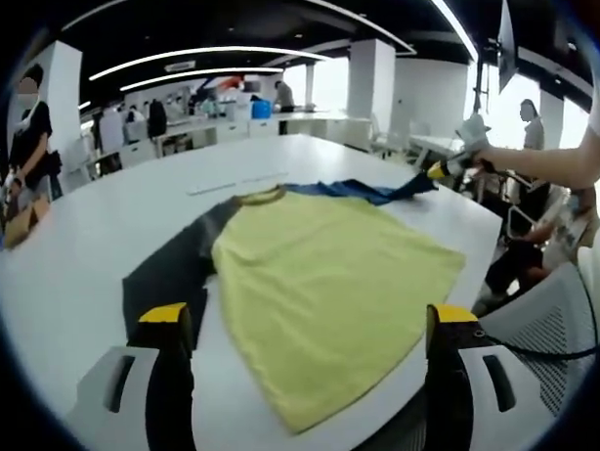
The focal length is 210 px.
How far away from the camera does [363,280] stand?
0.263m

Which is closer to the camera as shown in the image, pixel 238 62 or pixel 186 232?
pixel 186 232

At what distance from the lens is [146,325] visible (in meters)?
0.069

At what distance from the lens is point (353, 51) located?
3.306 metres

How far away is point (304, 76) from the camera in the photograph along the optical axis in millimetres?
5135

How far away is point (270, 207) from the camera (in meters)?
0.418

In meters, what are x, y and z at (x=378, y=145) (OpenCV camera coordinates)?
(1.303, -1.329, 3.095)

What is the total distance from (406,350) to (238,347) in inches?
6.98

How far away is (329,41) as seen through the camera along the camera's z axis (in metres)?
3.659

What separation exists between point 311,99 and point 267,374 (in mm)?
6411

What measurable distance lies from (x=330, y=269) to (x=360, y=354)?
12.8cm

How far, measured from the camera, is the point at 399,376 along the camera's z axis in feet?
0.490

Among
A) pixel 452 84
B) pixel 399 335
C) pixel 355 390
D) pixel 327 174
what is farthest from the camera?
pixel 452 84

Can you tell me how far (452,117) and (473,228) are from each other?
15.062 ft

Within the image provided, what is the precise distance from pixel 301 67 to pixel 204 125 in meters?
4.911

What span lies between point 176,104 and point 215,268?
5924 mm

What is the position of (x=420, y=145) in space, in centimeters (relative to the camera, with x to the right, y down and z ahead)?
(129.3, -85.6, 183.7)

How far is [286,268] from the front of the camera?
0.281 metres

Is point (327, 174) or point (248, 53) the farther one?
point (248, 53)

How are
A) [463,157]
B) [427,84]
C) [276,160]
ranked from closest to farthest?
[463,157], [276,160], [427,84]

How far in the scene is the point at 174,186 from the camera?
528 millimetres

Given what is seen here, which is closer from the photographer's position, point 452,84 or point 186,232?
point 186,232

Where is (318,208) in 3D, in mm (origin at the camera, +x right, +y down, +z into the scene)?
(37, -34, 420)
